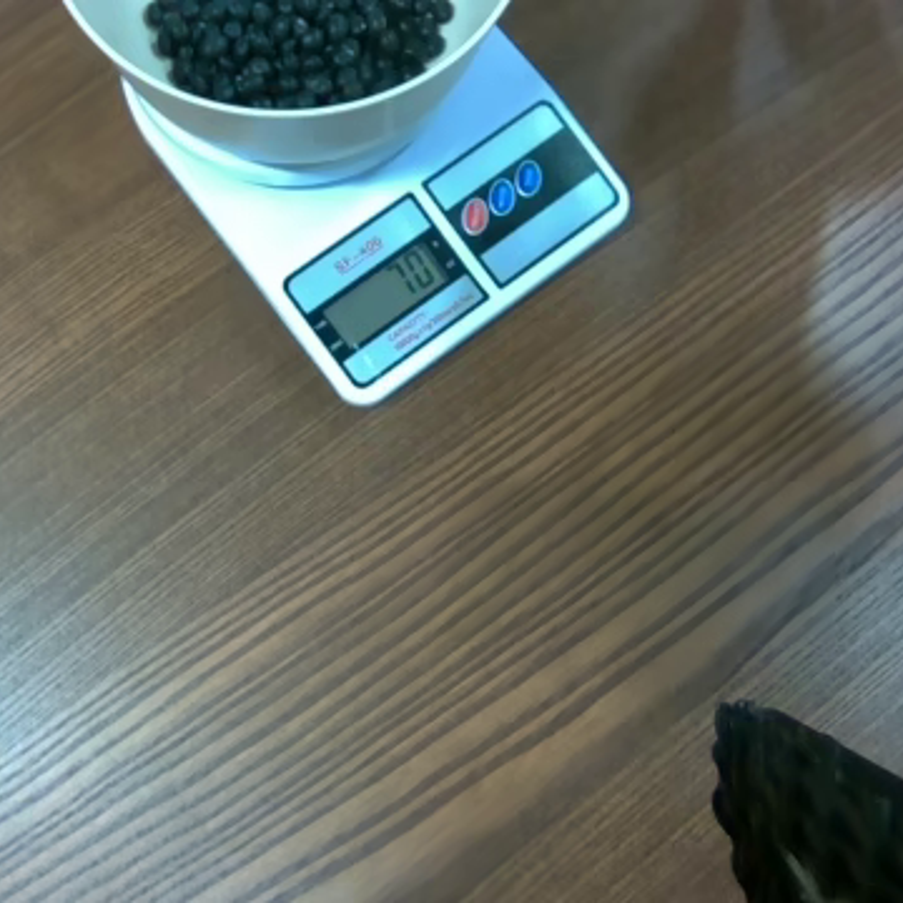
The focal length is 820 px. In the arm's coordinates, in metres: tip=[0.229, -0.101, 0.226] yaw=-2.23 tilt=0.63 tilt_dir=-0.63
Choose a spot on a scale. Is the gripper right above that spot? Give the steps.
Scale: at (395, 249)
Where the gripper would land: (365, 640)
Gap right in the image ≈ 0.011 m
Gap up in the image ≈ 0.158 m
Image right, in the arm's axes = (cos(yaw), sin(yaw)) = (cos(-2.23), sin(-2.23)) = (-0.612, -0.790)
Image up, in the arm's axes = (-sin(yaw), cos(yaw)) = (0.790, -0.612)
Move = gap right × image right + gap up × image up = 0.011 × (-0.612, -0.790) + 0.158 × (0.790, -0.612) = (0.118, -0.105) m
New position = tip + move = (0.229, -0.101) + (0.118, -0.105) = (0.347, -0.206) m
Distance to move = √(0.118² + (-0.105)²) = 0.158 m
Lined up (within 0.02 m)? 0.158 ≥ 0.02, so no
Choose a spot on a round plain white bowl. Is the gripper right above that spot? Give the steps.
Round plain white bowl: at (322, 136)
Where the gripper would land: (365, 640)
Gap right in the image ≈ -0.016 m
Gap up in the image ≈ 0.170 m
Image right, in the arm's axes = (cos(yaw), sin(yaw)) = (cos(-2.23), sin(-2.23)) = (-0.612, -0.790)
Image up, in the arm's axes = (-sin(yaw), cos(yaw)) = (0.790, -0.612)
Move = gap right × image right + gap up × image up = -0.016 × (-0.612, -0.790) + 0.170 × (0.790, -0.612) = (0.144, -0.091) m
New position = tip + move = (0.229, -0.101) + (0.144, -0.091) = (0.373, -0.192) m
Distance to move = √(0.144² + (-0.091)²) = 0.170 m
Lined up (within 0.02 m)? 0.170 ≥ 0.02, so no
